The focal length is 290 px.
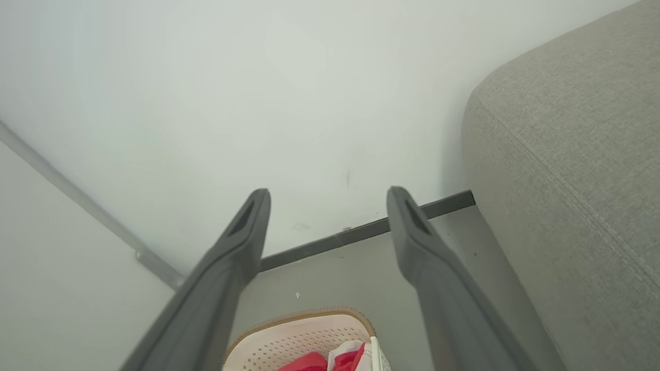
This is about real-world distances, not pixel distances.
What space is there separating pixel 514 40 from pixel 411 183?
31.3 centimetres

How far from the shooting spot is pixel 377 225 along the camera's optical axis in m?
0.75

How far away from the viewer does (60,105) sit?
0.55 m

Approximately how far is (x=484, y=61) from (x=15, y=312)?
0.96 metres

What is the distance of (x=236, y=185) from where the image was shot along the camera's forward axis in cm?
67.2

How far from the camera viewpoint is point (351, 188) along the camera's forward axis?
26.57 inches

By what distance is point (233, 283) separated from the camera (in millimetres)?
75

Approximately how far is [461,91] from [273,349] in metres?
0.59

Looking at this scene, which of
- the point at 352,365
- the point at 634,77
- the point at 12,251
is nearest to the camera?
the point at 634,77

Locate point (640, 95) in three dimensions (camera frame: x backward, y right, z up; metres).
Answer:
(-0.254, 0.266, 0.077)

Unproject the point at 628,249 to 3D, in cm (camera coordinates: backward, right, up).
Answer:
(-20.5, 20.4, -4.4)

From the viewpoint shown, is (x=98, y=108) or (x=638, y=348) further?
(x=98, y=108)

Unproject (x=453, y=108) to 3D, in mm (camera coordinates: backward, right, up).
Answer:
(-551, 224, 141)

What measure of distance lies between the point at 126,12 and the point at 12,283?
55.3 cm

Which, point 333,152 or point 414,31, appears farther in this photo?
point 333,152

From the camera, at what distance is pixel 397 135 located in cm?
58.9

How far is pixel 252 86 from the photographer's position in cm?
52.9

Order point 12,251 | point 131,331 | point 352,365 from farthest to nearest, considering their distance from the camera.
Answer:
point 131,331
point 12,251
point 352,365

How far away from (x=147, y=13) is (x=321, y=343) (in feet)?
2.10

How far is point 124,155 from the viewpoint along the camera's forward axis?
624 millimetres

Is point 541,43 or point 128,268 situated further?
point 128,268

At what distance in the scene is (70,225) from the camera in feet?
2.10

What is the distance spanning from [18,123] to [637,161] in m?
0.97
